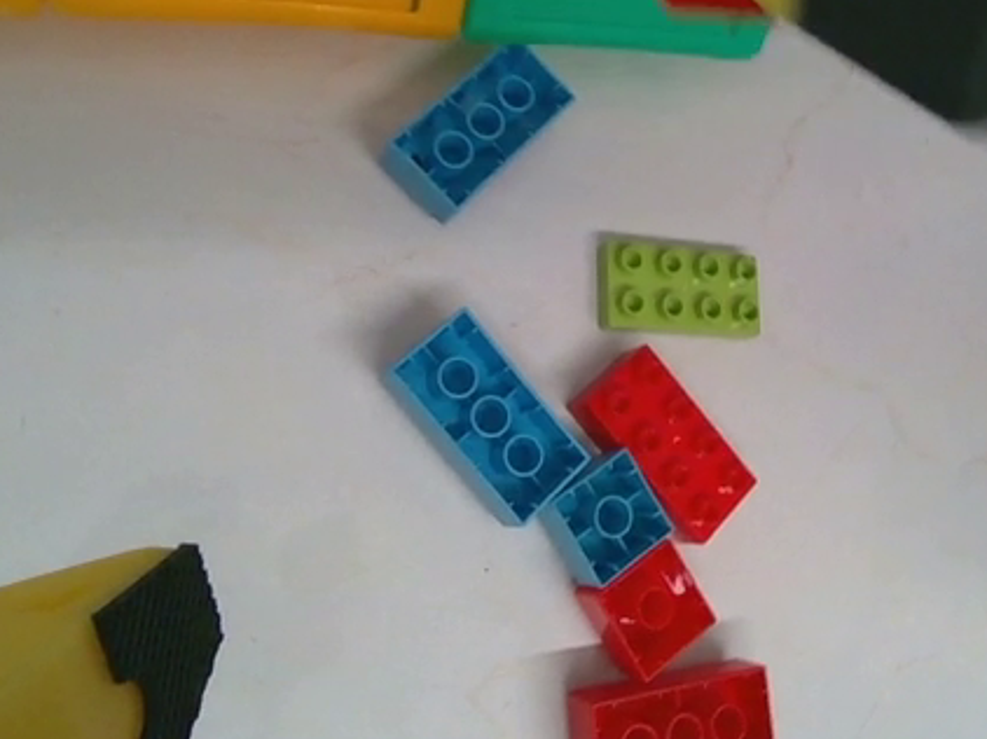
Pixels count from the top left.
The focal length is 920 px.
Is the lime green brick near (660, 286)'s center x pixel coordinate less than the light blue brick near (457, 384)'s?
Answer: no
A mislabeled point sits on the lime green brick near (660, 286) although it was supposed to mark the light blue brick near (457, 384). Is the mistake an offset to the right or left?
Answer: right
